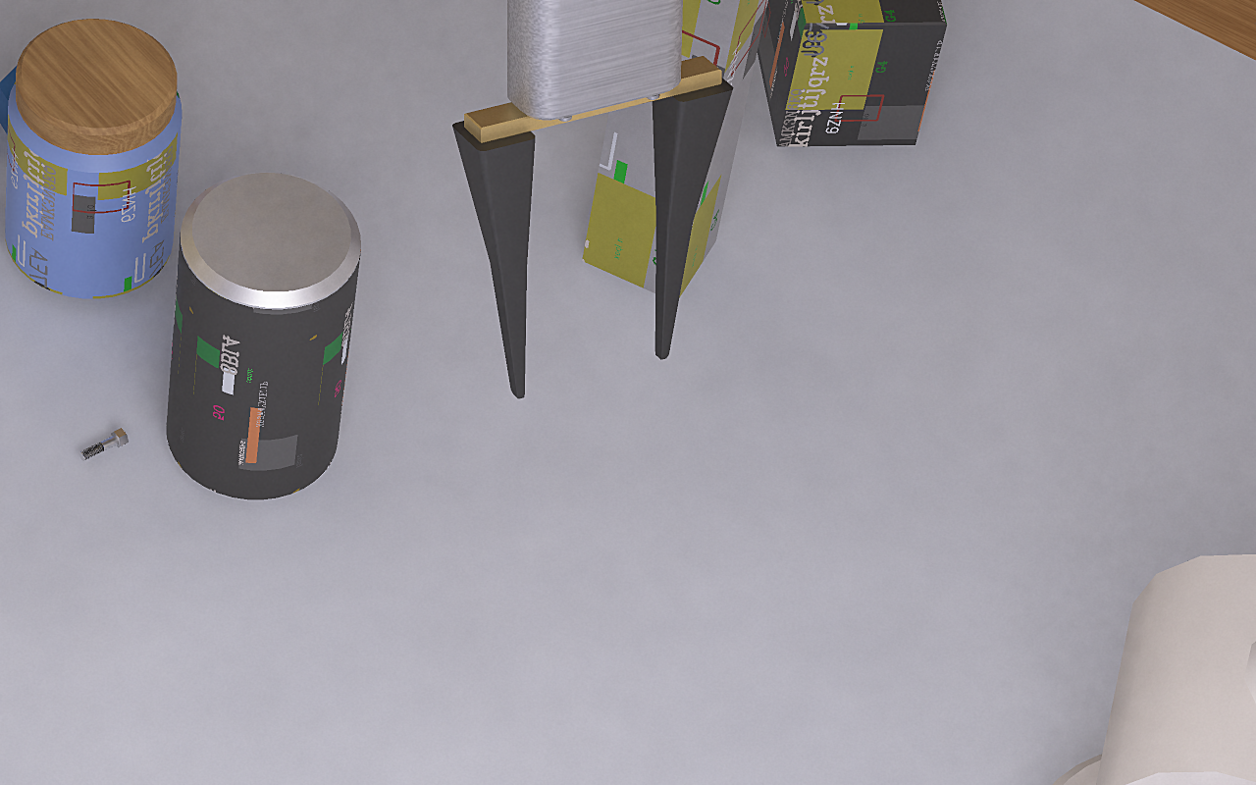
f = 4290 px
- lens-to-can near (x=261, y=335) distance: 156 cm
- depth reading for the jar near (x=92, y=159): 162 cm
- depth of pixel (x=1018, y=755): 161 cm
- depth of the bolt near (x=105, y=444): 164 cm
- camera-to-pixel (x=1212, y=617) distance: 146 cm
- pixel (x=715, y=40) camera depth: 161 cm
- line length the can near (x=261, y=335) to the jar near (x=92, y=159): 12 cm
